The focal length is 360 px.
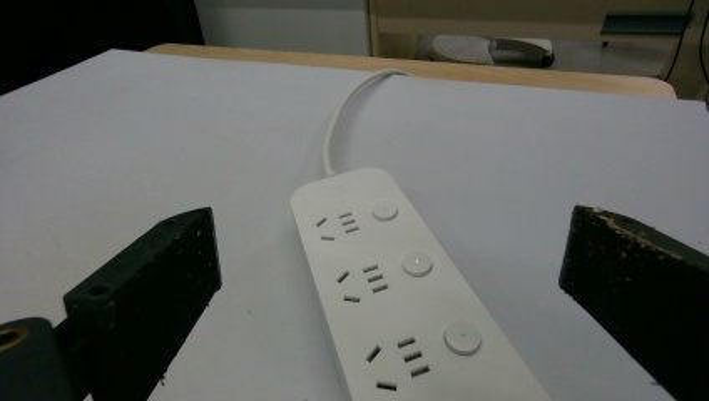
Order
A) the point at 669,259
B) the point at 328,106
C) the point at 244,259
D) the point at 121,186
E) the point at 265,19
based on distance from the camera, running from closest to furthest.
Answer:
1. the point at 669,259
2. the point at 244,259
3. the point at 121,186
4. the point at 328,106
5. the point at 265,19

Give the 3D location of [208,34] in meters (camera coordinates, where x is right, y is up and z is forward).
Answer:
(-0.624, 0.711, 1.548)

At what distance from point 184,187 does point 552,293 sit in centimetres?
27.4

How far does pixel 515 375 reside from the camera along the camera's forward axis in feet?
0.427

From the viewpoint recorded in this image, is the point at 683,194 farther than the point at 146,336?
Yes

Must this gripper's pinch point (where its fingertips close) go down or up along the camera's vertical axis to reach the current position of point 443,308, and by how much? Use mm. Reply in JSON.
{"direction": "down", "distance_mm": 39}

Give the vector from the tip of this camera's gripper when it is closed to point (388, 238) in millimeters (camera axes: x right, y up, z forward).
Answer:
(9, -13, 75)

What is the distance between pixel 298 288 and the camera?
0.694ft

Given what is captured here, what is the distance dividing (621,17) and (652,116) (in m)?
0.947

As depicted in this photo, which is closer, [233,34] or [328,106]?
[328,106]

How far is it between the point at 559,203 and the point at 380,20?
3.828 feet

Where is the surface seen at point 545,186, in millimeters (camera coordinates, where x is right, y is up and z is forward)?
(137, 10, 258)

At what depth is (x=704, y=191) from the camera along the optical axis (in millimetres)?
240

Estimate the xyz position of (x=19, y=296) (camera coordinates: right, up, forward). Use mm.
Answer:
(-209, -60, 225)

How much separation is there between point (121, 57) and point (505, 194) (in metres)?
0.656

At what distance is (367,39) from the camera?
1.396 meters

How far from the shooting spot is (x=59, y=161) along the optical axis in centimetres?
35.4

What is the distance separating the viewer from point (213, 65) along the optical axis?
0.525 meters

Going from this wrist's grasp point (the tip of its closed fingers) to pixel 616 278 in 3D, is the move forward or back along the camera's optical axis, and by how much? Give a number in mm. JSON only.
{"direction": "back", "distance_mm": 35}

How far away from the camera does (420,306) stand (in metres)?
0.155

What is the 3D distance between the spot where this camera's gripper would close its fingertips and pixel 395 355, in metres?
0.061

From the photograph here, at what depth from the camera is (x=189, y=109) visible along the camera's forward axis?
0.416 meters

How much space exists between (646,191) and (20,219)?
46.6cm

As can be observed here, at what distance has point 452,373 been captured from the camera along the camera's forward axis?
0.436ft

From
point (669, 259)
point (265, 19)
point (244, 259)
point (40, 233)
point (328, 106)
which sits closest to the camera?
point (669, 259)

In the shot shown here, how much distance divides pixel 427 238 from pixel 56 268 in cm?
24.4
